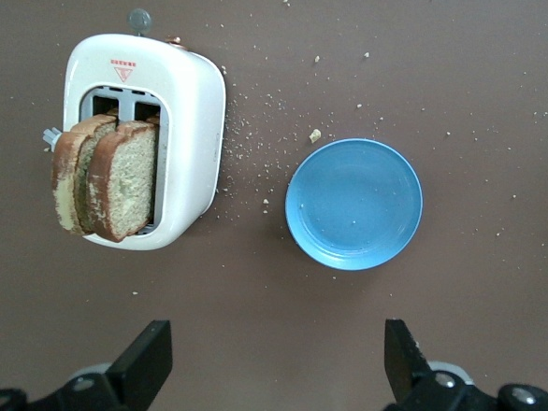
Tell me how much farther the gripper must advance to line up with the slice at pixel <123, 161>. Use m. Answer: 0.158 metres
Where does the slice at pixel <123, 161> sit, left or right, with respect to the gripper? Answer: left
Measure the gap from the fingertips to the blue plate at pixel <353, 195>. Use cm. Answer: 38.5 centimetres
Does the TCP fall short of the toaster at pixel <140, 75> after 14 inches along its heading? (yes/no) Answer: no
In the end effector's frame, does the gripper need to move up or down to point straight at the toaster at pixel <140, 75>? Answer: up
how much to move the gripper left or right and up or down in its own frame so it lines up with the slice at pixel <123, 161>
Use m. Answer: left by 0.146 metres and up by 0.075 metres
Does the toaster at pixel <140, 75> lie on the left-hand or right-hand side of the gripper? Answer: left
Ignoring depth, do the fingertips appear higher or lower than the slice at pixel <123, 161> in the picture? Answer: lower
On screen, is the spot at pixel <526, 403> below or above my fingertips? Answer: below
